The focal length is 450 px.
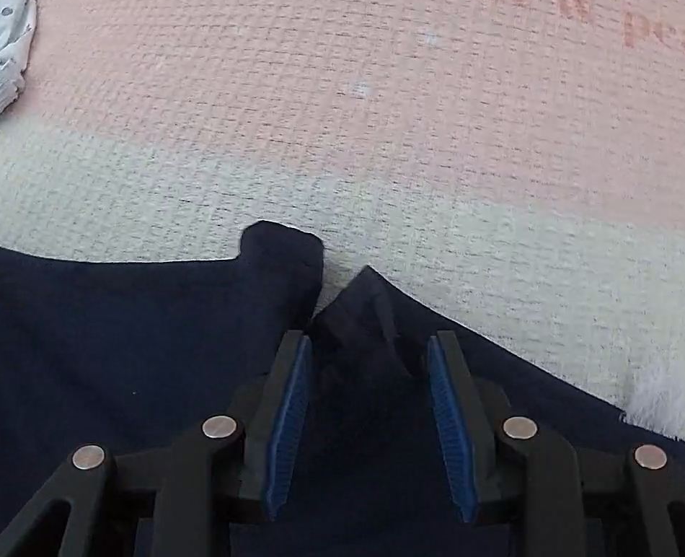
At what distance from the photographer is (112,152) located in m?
0.23

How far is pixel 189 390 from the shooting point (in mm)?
169

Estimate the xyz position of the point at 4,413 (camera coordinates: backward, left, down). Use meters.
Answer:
(-0.167, 0.168, 0.073)

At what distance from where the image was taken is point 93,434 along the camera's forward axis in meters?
0.17

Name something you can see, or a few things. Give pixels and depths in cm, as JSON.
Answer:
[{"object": "pink blanket", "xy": [440, 63], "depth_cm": 21.7}]

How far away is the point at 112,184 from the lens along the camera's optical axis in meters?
0.22

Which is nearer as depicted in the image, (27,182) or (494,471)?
(494,471)

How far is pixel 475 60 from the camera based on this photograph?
21.5 centimetres

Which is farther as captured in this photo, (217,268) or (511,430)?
(217,268)

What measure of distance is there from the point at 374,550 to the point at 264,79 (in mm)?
236

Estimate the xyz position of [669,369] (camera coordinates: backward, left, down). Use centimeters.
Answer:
(-15.8, -14.5, 4.5)

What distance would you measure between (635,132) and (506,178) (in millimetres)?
87

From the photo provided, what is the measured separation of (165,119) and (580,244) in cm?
22.9

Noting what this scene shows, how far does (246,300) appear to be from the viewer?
176 mm

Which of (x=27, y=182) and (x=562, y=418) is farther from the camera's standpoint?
(x=27, y=182)

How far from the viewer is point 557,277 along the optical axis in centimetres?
17.8

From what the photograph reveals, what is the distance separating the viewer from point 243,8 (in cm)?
24.1

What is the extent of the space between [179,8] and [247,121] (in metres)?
0.12
